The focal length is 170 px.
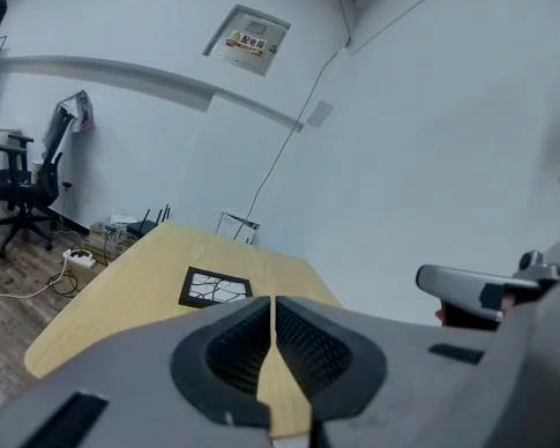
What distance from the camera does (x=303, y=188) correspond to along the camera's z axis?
40.02 inches

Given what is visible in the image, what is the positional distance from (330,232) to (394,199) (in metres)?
0.281

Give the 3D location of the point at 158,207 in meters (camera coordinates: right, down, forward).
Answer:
(-0.879, -0.109, 1.097)

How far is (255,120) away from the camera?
1018 millimetres

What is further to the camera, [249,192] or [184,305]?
[249,192]

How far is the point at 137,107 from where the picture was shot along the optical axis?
84.0 cm

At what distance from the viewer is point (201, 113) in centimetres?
98.6

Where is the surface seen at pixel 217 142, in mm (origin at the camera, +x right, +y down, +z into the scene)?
(-401, -523, 1005)

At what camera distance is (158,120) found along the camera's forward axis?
91.6 centimetres

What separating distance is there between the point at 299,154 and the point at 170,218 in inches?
39.77

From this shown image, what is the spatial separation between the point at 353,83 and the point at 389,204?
81.8 cm

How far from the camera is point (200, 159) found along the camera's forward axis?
101.2 centimetres

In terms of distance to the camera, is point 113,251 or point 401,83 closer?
point 401,83

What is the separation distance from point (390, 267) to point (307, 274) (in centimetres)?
30.2

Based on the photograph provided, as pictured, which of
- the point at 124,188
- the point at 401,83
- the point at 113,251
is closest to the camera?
the point at 401,83

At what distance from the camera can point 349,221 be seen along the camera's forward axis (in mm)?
605

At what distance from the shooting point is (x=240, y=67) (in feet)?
2.855

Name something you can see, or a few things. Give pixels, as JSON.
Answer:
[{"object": "desk", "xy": [117, 300]}]
